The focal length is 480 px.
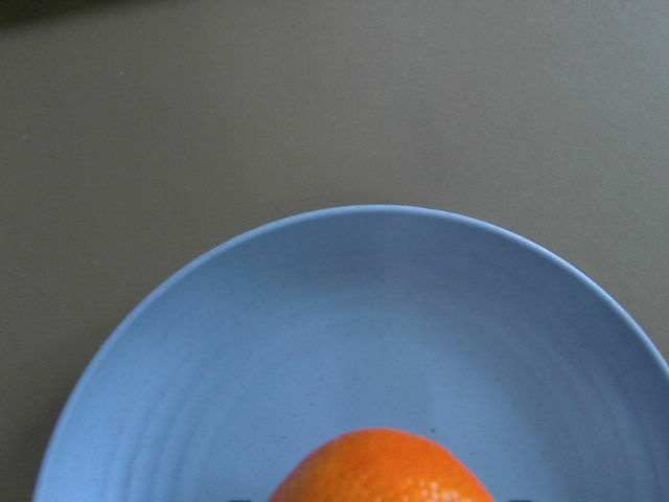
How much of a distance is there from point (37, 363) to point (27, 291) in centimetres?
2.9

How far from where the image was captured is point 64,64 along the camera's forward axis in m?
0.202

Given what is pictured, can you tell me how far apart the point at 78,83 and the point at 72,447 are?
14.2 cm

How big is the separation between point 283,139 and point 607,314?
0.139 meters

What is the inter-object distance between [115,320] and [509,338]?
154mm

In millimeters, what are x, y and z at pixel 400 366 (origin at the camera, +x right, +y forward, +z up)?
(25, 186, -45)

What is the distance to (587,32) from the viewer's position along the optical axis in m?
0.209

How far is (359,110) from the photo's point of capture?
202 mm

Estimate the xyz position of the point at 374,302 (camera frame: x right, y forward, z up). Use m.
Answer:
(0.015, 0.186, -0.020)

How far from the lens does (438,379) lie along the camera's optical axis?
7.30 inches

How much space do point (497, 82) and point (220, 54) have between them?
4.64 inches

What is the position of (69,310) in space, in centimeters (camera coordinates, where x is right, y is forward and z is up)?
(-10.6, 19.2, -2.4)

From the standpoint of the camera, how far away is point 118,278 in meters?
0.193

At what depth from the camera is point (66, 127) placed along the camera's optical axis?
199 millimetres

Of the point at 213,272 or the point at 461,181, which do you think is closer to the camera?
the point at 213,272

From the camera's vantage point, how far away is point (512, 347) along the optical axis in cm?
18.4

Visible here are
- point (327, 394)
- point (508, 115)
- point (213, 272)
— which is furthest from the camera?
point (508, 115)

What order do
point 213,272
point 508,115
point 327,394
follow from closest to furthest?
1. point 213,272
2. point 327,394
3. point 508,115

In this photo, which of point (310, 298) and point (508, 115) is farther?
point (508, 115)

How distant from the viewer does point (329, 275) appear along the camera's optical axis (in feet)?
0.588

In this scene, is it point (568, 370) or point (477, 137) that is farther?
point (477, 137)

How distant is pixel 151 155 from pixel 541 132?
0.163m

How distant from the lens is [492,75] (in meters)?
0.206
